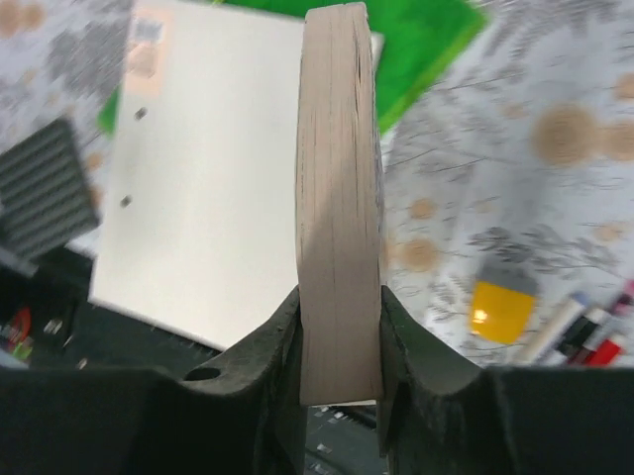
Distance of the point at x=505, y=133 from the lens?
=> around 32.3 cm
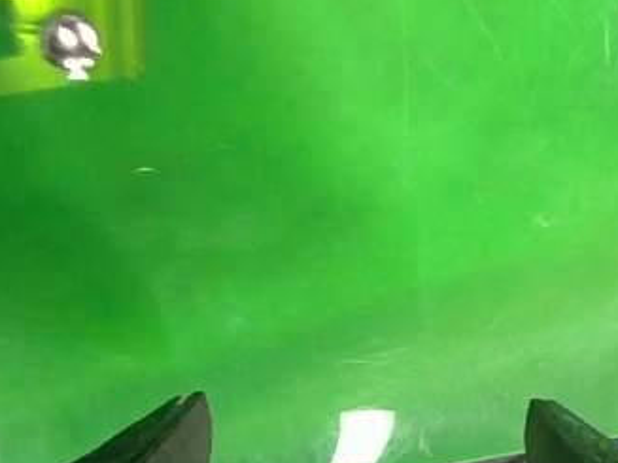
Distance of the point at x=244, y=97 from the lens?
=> around 14.7 cm
